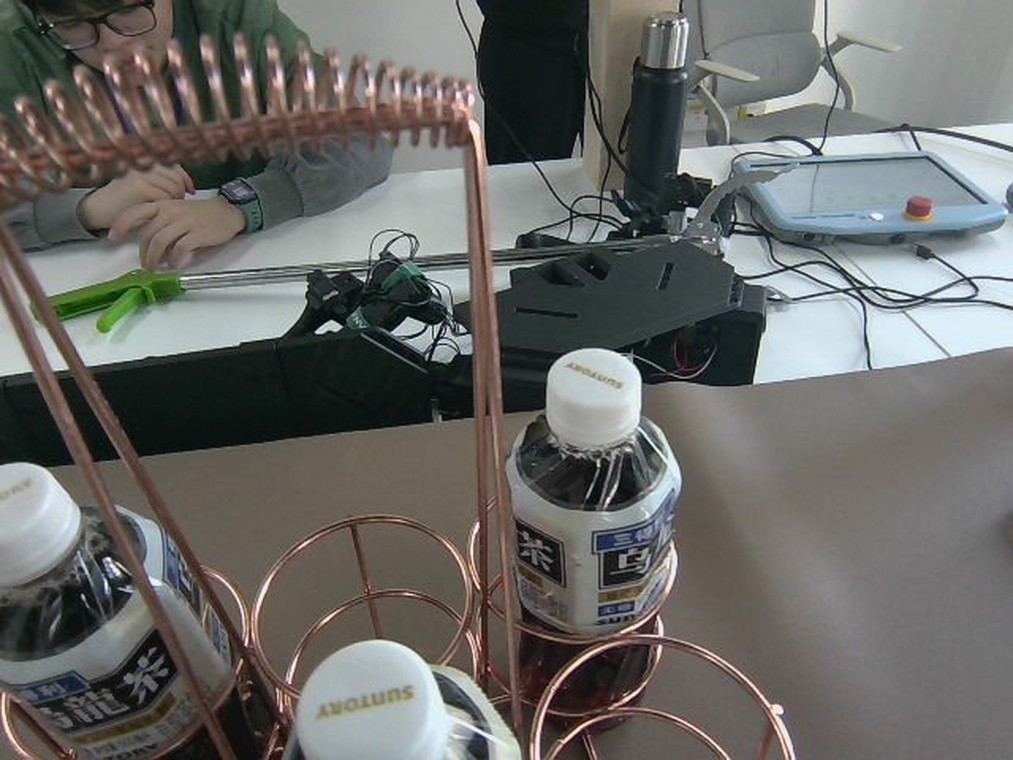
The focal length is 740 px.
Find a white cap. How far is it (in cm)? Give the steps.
Pixel: (40, 515)
Edge pixels: (40, 467), (40, 575)
Apparent span = 575 - 467 = 108 px
Physical span ~ 2.9 cm
Depth = focal length * physical span / apparent span = 740 * 2.9 / 108 = 19.9 cm
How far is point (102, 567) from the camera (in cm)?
21.7
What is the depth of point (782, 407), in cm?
54.2
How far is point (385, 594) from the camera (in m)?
0.359
